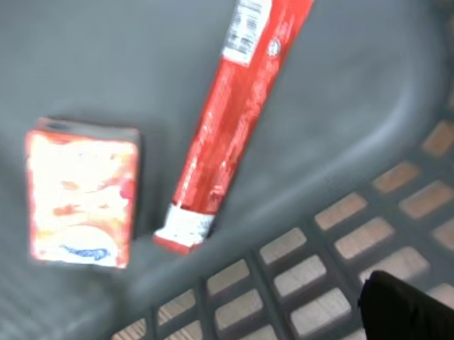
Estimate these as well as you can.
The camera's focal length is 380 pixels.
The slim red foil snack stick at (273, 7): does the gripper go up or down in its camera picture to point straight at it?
Up

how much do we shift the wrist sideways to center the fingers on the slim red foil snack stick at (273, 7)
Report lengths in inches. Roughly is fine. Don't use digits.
Right by two inches

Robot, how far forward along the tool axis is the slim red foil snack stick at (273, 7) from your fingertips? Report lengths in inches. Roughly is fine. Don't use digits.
Five inches

